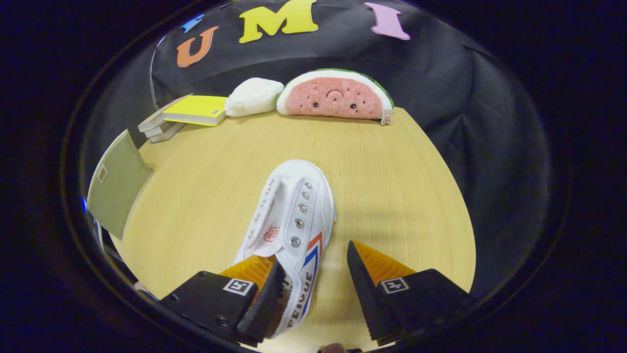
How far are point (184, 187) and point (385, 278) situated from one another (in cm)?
35.2

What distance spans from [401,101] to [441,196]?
1.997ft

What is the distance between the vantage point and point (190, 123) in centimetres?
45.7

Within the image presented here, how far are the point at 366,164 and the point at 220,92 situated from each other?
814 millimetres

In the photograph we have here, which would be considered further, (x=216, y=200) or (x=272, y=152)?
(x=272, y=152)

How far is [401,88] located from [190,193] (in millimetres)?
837

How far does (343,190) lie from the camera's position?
20.9cm

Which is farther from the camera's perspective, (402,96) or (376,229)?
(402,96)

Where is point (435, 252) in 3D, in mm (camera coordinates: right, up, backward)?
(150, -105, -136)

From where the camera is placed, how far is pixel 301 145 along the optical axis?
290 mm

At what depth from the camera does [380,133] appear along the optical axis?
0.313 metres

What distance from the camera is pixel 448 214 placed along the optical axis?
0.558ft

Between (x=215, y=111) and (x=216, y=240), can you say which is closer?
(x=216, y=240)

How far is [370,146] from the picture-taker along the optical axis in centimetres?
27.8

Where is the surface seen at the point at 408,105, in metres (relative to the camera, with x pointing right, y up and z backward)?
(0.425, 0.403, -0.572)

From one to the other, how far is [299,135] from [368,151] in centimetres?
14.9

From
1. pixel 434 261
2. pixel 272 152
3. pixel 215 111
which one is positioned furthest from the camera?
pixel 215 111

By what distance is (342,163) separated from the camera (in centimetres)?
24.7

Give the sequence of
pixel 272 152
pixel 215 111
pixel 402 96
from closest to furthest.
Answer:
pixel 272 152, pixel 215 111, pixel 402 96

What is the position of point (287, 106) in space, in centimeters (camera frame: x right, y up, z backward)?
(-8.2, 22.4, -37.1)

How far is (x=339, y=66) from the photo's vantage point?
0.473 meters

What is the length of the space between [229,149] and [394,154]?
0.340 m

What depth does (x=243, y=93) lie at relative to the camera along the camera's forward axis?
346 millimetres
